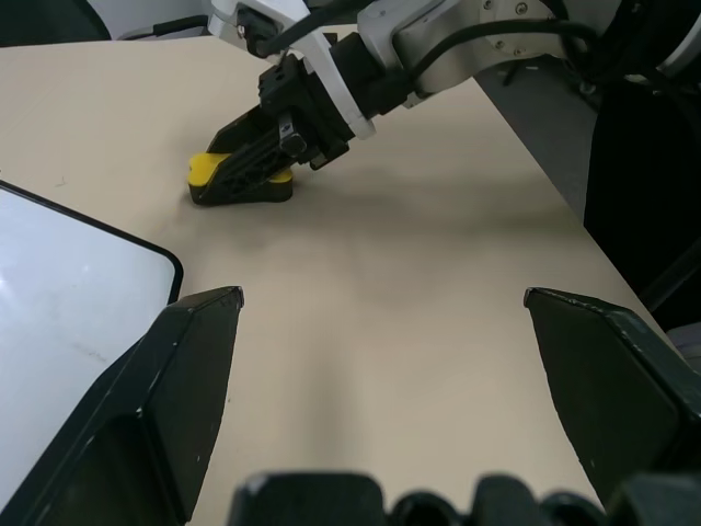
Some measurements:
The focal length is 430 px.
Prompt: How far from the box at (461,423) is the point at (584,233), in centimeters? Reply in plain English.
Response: I don't see any box in this image.

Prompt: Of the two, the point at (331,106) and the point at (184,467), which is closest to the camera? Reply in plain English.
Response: Comparing how far the point at (331,106) and the point at (184,467) are from the camera, the nearer is the point at (184,467).

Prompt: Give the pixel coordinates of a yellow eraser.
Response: (205,168)

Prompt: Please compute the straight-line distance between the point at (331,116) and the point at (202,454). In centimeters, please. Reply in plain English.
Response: From the point at (331,116) to the point at (202,454) it is 22.5 cm.

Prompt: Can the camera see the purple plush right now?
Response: No.

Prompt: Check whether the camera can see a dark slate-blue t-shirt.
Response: No.

